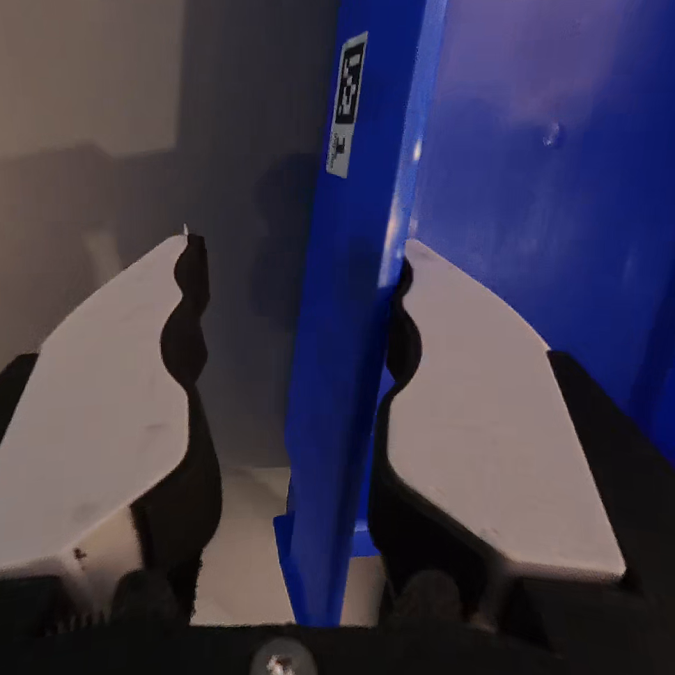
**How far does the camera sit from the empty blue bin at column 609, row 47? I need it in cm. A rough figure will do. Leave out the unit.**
21

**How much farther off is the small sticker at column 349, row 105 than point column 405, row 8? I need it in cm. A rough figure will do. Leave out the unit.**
4

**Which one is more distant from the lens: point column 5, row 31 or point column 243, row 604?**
point column 243, row 604

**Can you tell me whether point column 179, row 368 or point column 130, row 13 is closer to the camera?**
point column 179, row 368

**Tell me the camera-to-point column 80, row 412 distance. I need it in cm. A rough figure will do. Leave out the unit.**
8

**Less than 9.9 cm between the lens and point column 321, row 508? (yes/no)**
no

